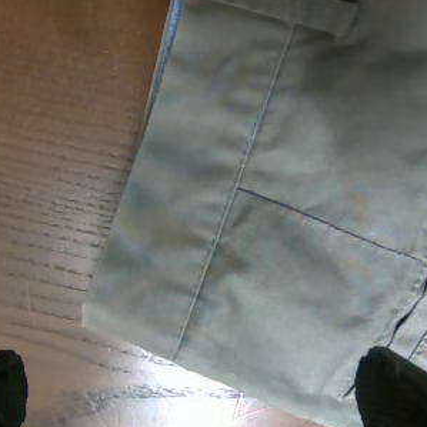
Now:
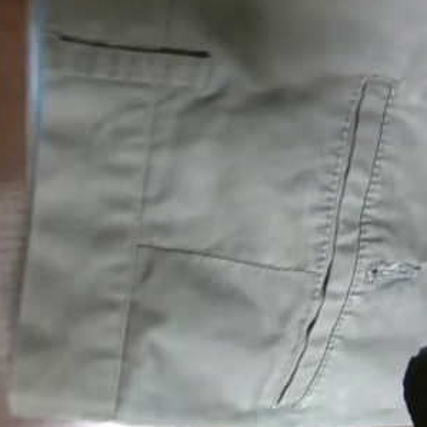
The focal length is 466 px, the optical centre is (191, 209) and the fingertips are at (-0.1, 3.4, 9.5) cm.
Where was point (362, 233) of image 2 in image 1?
out of view
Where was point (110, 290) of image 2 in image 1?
[201, 227]
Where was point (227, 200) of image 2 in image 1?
[341, 161]
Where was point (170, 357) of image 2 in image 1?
[245, 310]
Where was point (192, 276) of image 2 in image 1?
[287, 232]
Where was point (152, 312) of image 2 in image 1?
[237, 258]
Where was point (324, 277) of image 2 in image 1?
out of view
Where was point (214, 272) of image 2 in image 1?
[311, 234]
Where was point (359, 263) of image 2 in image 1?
out of view
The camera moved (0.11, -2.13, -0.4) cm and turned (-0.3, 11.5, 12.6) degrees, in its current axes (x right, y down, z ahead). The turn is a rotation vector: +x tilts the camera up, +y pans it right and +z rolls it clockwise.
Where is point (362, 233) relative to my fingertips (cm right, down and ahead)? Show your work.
In image 1: out of view, so can't triangulate
Depth ≈ 17.9 cm
Right of the camera = (x − centre x) × depth / focal length = (362 − 191) × 17.9 / 466 = 6.6 cm
Down from the camera = (y − centre y) × depth / focal length = (233 − 209) × 17.9 / 466 = 0.9 cm
From the fingertips = (right, down, depth) − fingertips = (6.6, 0.9, 17.9) − (-0.1, 3.4, 9.5) = (6.7, -2.5, 8.4) cm
Between the fingers? no
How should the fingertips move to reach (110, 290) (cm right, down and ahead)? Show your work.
In image 1: (201, 227)
Lens distortion: small
With the camera's turn undone = (201, 227) rotated by (0.3, -11.5, -12.6) degrees = (111, 233)
Parallax in y = 233 − 290 = -57 px
Pixels from centre = 233 − 209 = 24 px
Depth = (focal length × move down − pixels from centre × move ahead) / parallax = (466 × (-2.13) − 24 × (-0.4)) / (-57) = (-992.58 − (-9.6)) / (-57) = -982.98 / (-57) = 17.2 cm
Right of the camera = (x − centre x) × depth / focal length = (110 − 191) × 17.2 / 466 = -3.0 cm
Down from the camera = (y − centre y) × depth / focal length = (290 − 209) × 17.2 / 466 = 3.0 cm
From the fingertips = (right, down, depth) − fingertips = (-3.0, 3.0, 17.2) − (-0.1, 3.4, 9.5) = (-2.9, -0.4, 7.7) cm
Between the fingers? no
